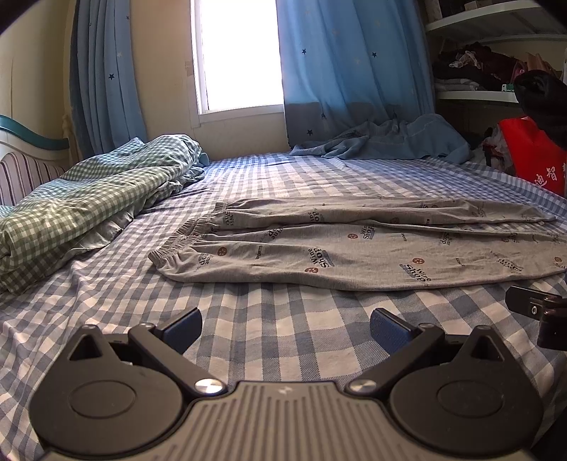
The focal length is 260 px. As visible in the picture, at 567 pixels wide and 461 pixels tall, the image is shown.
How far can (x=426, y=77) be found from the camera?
114.7cm

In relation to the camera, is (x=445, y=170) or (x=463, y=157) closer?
(x=445, y=170)

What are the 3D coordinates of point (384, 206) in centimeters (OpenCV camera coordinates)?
(20.2, -8.1, 51.2)

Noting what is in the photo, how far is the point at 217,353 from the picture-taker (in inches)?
8.34

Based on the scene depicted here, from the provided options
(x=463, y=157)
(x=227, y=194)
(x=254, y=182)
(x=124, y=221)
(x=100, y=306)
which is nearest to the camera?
(x=100, y=306)

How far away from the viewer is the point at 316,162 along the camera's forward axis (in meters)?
1.077

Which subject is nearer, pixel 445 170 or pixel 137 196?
pixel 137 196

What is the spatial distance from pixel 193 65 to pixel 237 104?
1.192 feet

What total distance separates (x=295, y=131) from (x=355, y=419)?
1.491m

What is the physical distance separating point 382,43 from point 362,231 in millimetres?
1507

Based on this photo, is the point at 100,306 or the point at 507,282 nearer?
the point at 507,282

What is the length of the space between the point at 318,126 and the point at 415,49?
0.817 m

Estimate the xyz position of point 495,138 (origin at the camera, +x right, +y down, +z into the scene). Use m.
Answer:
(1.025, -0.525, 0.902)

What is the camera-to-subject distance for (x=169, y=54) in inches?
43.09

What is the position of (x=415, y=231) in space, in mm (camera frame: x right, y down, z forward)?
(217, -23, 405)

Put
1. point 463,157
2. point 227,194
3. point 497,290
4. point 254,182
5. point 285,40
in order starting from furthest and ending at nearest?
point 285,40, point 463,157, point 254,182, point 227,194, point 497,290

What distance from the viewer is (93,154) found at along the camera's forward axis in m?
1.134

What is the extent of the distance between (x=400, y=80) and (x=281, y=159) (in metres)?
0.957

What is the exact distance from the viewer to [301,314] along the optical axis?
25.9cm

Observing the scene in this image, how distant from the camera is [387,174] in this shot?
0.799 meters

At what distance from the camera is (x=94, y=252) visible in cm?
45.6

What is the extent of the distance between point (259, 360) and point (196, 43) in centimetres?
165.5

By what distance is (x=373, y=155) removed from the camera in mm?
1134
